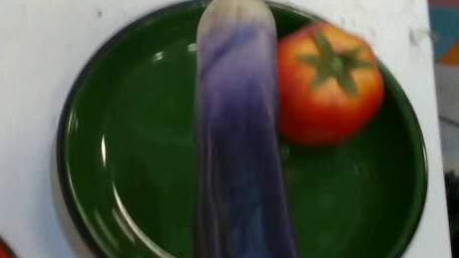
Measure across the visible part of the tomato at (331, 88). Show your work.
True size ≈ 7.4 cm
Endpoints: (330, 24), (332, 143)
Size in the image = √((332 - 330)² + (143 - 24)²) = 119 px
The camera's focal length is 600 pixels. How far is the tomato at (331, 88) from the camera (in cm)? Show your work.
Depth = focal length × true size / size in the image = 600 × 7.4 / 119 = 37.3 cm
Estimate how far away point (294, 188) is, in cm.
39.2
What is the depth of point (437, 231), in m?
0.39
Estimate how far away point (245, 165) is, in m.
0.17
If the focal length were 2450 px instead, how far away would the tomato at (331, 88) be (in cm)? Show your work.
Depth = focal length × true size / size in the image = 2450 × 7.4 / 119 = 152.4 cm
